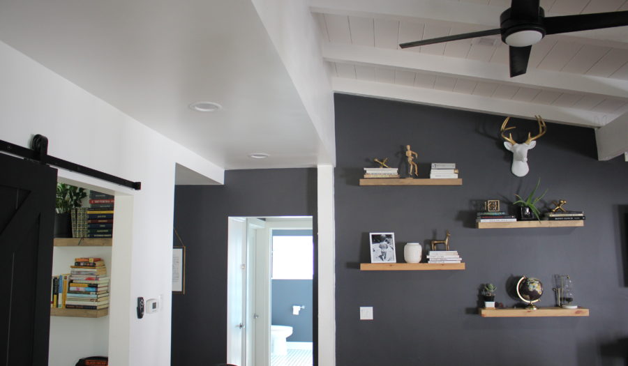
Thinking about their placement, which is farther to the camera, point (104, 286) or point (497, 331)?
point (497, 331)

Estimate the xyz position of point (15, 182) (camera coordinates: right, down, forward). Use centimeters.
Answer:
(-113, 0, 181)

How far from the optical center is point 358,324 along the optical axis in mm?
4141

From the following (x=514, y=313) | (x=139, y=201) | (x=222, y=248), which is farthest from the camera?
(x=222, y=248)

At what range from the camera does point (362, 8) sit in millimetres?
2711

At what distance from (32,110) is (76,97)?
1.03 feet

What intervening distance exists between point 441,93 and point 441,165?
62cm

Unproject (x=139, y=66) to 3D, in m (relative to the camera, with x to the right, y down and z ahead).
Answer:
(-0.74, -0.50, 2.05)

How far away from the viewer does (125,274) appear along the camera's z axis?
2783 millimetres

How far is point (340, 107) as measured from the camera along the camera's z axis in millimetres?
4395

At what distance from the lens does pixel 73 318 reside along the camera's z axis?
3408mm

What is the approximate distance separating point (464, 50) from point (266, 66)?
1801 millimetres

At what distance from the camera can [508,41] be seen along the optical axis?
6.87ft

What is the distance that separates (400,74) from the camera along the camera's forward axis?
388 cm

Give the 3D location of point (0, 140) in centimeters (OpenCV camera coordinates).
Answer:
(-116, -16, 179)

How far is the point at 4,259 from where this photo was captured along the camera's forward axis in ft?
5.70

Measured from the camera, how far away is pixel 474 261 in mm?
4109

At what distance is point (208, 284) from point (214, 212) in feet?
2.22

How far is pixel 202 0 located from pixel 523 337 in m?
3.75

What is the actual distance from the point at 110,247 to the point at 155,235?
0.47 metres

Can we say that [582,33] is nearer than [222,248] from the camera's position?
Yes

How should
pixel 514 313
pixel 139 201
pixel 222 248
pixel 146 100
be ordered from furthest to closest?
pixel 222 248 > pixel 514 313 > pixel 139 201 > pixel 146 100

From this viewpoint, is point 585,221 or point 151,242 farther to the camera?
point 585,221
